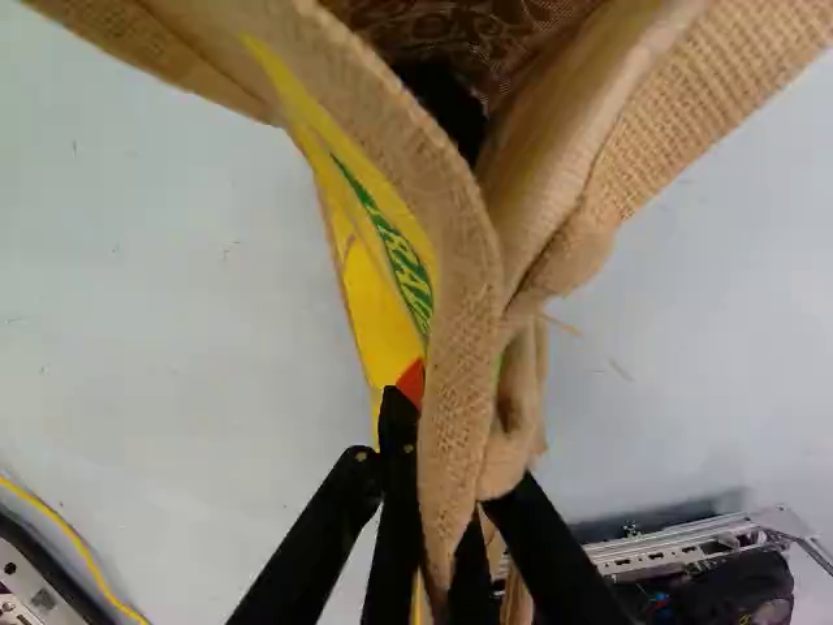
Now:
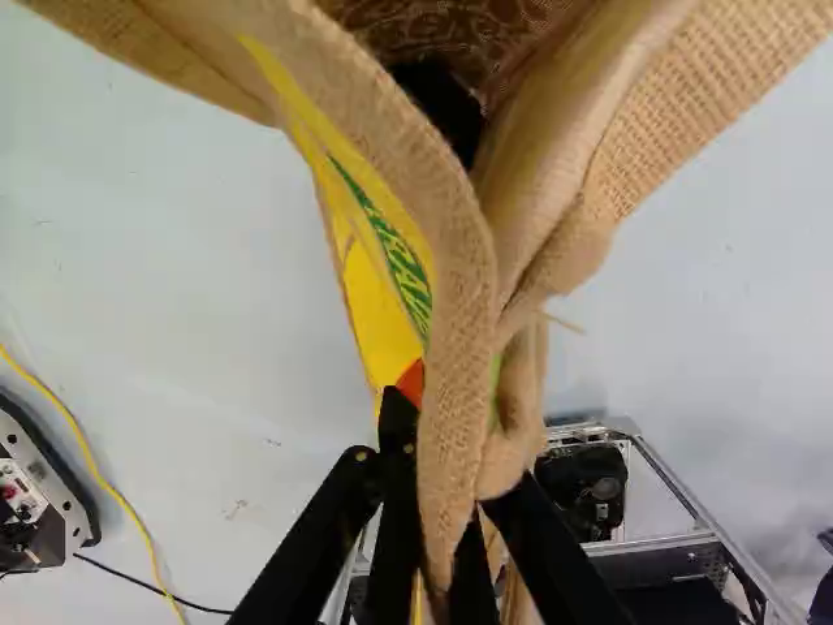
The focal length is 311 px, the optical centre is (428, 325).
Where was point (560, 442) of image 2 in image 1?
[699, 550]
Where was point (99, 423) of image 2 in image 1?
[109, 544]
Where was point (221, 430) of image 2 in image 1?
[249, 546]
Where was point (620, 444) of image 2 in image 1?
[781, 546]
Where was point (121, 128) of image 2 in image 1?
[95, 202]
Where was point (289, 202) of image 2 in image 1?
[313, 273]
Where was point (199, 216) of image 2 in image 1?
[201, 301]
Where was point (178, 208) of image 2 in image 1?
[174, 294]
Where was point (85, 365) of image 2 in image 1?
[85, 481]
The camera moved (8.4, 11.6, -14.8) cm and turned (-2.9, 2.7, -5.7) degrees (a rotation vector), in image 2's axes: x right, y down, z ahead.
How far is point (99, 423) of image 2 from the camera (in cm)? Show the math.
Match in image 1: (109, 544)
Lens distortion: too large to triangulate
Estimated depth ≈ 77.2 cm
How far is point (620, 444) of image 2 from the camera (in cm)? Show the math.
Match in image 1: (781, 546)
Lens distortion: too large to triangulate
Estimated depth ≈ 62.1 cm
